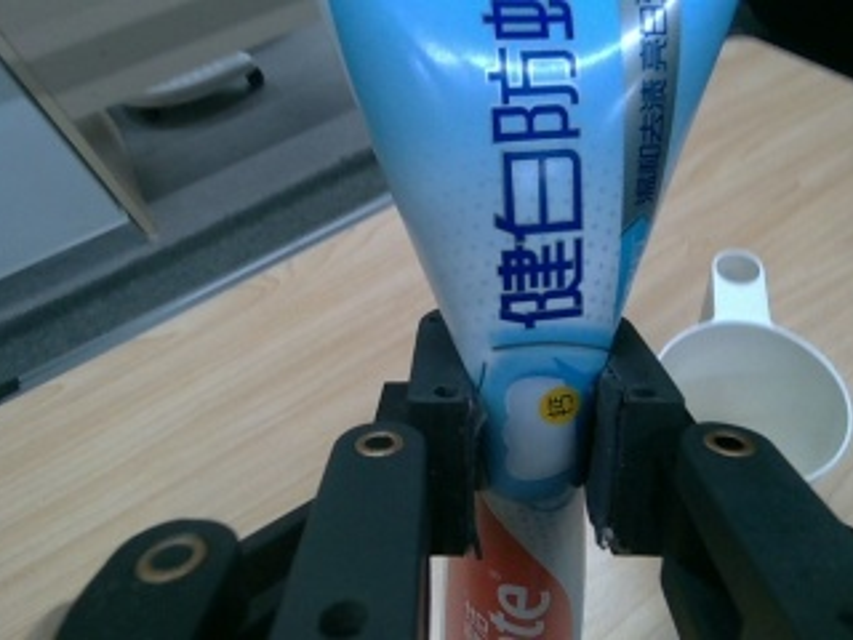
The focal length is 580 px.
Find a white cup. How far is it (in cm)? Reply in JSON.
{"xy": [758, 380], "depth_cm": 27.3}
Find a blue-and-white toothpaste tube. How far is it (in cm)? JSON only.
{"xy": [529, 97], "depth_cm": 7.1}
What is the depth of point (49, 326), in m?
1.346
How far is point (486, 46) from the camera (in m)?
0.070
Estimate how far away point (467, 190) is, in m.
0.075
